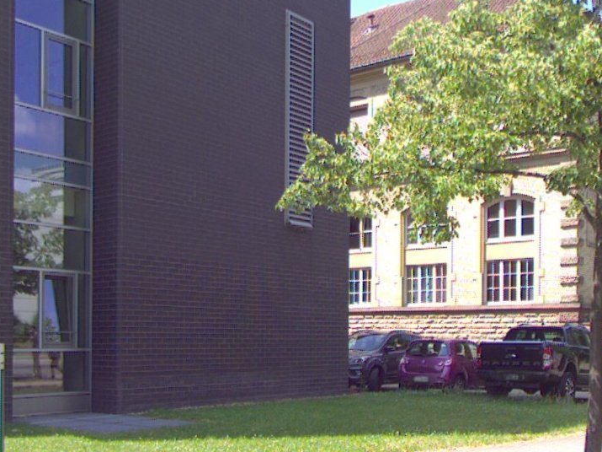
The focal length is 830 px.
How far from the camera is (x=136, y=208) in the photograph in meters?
15.3

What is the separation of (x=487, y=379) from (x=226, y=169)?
7.73 meters

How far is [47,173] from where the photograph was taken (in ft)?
48.1

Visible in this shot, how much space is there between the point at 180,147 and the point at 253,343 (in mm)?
4346

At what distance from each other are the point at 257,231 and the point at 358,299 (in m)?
19.0

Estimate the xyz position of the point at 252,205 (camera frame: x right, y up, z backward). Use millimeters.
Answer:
(-1103, 422, -18111)

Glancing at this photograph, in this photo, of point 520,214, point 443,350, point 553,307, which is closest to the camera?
point 443,350

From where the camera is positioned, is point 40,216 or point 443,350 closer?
point 40,216

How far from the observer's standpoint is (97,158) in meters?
15.2

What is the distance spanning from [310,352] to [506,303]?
15.4 metres

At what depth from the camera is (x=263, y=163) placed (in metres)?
18.6

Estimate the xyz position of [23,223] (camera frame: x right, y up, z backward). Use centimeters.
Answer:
(-560, 8, -1638)

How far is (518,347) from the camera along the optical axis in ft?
61.9

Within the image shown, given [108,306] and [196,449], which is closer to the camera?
[196,449]

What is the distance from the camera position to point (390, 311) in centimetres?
3583

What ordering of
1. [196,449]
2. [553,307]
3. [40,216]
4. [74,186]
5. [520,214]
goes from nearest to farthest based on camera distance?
1. [196,449]
2. [40,216]
3. [74,186]
4. [553,307]
5. [520,214]

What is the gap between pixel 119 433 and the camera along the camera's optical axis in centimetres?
1042

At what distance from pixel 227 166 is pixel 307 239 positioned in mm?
3140

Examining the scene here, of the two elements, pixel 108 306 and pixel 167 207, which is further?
pixel 167 207

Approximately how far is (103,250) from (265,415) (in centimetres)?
431

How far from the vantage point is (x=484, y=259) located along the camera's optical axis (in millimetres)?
35820

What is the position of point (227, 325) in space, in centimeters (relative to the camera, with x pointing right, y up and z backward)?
(-155, -200, -1716)

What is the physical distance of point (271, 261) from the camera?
730 inches
